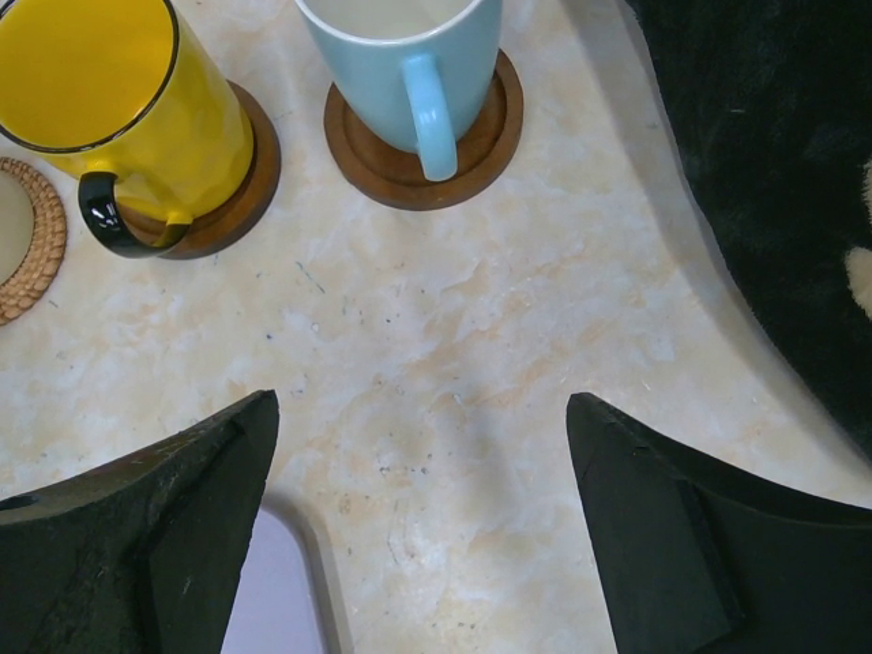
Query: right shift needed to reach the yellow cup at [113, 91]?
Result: No
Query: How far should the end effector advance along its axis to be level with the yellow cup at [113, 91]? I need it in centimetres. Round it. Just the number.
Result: 19
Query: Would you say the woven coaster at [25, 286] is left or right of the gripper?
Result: left
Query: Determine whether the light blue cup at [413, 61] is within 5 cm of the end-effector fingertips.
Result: No
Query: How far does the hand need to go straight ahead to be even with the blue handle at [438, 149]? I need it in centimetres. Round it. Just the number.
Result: 9
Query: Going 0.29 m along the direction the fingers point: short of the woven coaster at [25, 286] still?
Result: No
